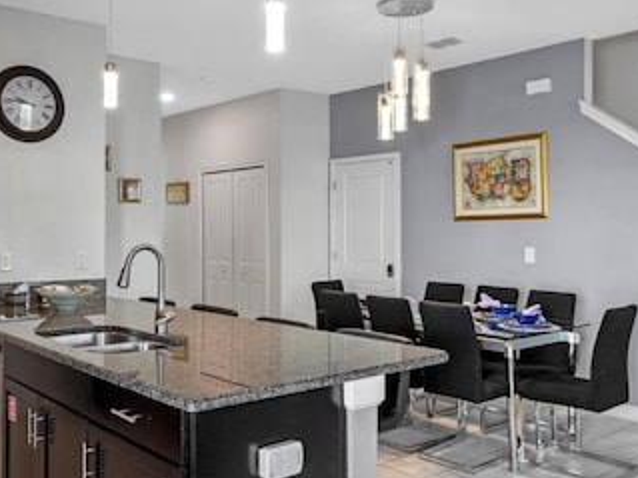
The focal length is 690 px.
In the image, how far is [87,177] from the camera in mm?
4477

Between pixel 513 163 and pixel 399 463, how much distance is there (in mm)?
2690

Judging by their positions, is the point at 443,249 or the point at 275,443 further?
the point at 443,249

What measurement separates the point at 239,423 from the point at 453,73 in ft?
15.5

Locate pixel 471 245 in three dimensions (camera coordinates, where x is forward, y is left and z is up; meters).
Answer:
(5.86, -1.26, -0.05)

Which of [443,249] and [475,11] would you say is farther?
[443,249]

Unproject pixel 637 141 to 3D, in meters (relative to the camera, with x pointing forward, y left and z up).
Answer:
(4.88, -2.18, 0.68)

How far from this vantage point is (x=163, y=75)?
6.08 meters

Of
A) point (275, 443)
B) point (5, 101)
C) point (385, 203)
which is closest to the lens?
point (275, 443)

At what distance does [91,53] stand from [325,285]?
9.83 feet

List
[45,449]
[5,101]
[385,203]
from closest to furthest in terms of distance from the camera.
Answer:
[45,449], [5,101], [385,203]

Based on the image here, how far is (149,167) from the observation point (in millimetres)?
5648

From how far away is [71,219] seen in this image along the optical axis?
4405mm

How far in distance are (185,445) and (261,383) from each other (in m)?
0.25

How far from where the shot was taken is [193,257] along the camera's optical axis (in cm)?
773

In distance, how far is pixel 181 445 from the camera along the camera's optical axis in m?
1.77

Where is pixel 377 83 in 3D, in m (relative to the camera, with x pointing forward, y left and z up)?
(6.47, -0.53, 1.46)

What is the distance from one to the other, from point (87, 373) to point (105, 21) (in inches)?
120

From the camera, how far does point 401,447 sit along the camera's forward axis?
4.23 metres

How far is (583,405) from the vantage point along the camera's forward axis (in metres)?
3.66

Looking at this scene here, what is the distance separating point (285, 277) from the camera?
21.9ft

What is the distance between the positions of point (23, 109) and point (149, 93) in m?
1.60

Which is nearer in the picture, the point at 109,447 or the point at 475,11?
the point at 109,447
